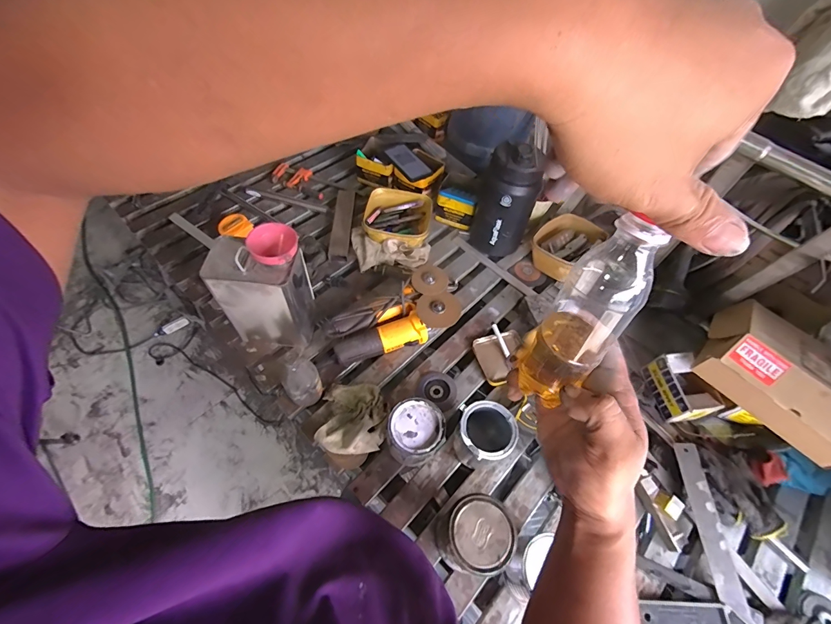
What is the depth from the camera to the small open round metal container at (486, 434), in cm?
70.5
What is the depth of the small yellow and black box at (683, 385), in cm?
80.0
